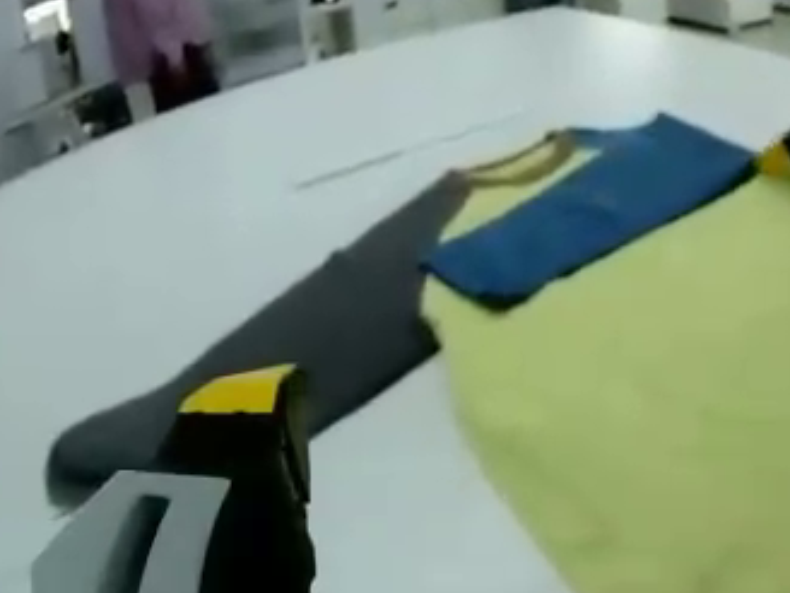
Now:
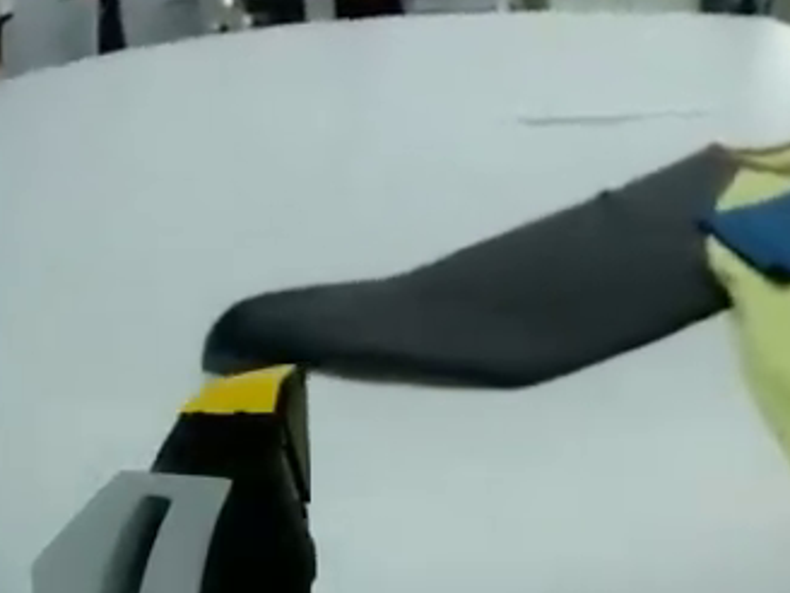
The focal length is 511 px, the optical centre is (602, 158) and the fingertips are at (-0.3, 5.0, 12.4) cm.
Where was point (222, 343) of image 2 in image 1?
[54, 472]
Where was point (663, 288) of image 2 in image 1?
[375, 345]
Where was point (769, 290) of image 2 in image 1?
[484, 320]
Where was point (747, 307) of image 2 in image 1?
[454, 346]
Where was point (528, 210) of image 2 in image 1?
[278, 286]
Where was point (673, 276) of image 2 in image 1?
[387, 329]
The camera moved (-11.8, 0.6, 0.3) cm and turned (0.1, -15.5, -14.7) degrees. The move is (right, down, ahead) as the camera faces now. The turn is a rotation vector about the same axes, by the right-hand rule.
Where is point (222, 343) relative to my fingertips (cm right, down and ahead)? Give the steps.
Same point in image 1: (54, 472)
Lens distortion: too large to triangulate
Estimated depth ≈ 20.5 cm
Right of the camera ≈ -20.4 cm
Down from the camera ≈ 9.9 cm
Offset = (right, down, depth) - fingertips = (-20.4, 9.9, 20.5) - (-0.3, 5.0, 12.4) = (-20.1, 4.9, 8.1) cm
Would closing now pinch that exact spot? no
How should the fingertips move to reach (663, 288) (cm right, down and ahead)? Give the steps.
Same point in image 1: (375, 345)
Lens distortion: too large to triangulate
Estimated depth ≈ 30.9 cm
Right of the camera ≈ 3.8 cm
Down from the camera ≈ 8.0 cm
Offset = (right, down, depth) - fingertips = (3.8, 8.0, 30.9) - (-0.3, 5.0, 12.4) = (4.1, 3.0, 18.5) cm
Would closing now pinch that exact spot? no
